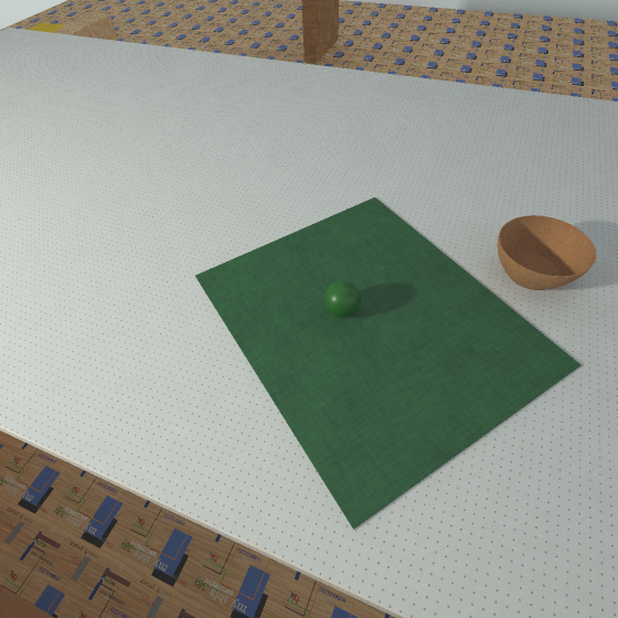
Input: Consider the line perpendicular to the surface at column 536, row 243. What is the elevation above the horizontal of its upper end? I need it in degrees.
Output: 33
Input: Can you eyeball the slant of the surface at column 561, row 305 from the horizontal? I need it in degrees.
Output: 0
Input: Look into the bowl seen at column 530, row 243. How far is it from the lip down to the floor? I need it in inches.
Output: 1.7
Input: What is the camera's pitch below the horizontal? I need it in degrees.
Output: 51
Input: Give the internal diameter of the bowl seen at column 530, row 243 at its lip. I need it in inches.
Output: 4.1
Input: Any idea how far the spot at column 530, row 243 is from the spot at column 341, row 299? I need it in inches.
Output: 10.8
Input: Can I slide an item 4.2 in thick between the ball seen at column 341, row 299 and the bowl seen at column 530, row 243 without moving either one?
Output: yes
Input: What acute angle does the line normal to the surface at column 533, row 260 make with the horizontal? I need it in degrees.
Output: 90
